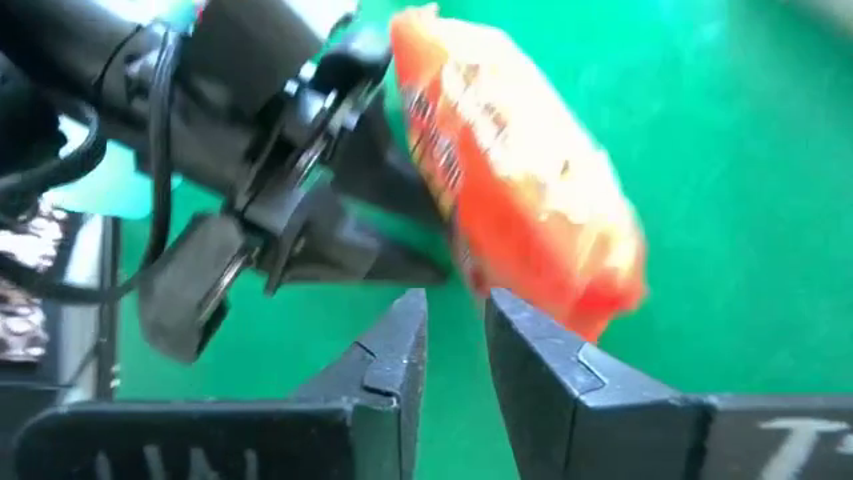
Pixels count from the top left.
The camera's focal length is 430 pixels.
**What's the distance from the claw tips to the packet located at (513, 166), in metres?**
0.047

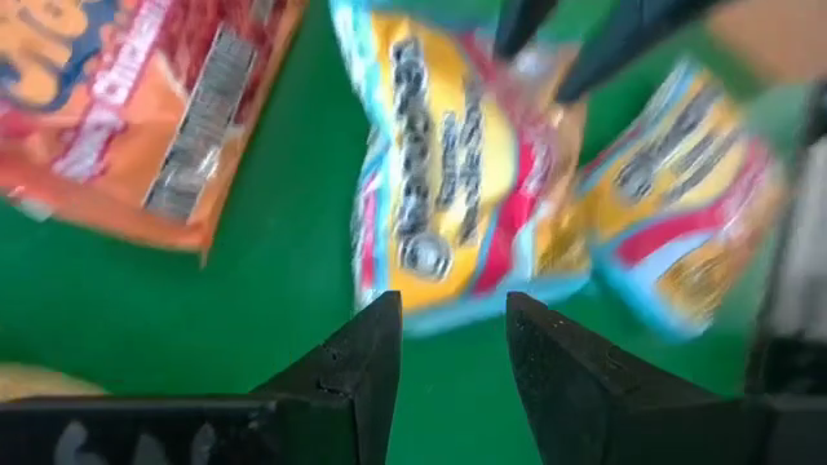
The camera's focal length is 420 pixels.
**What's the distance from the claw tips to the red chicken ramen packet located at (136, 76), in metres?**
0.125

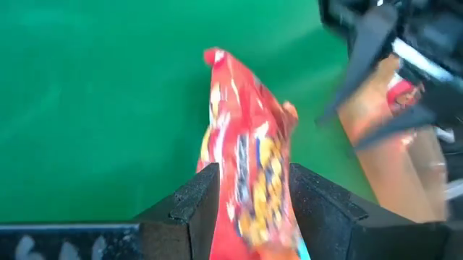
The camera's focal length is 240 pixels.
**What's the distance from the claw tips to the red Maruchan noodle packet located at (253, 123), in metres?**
0.053

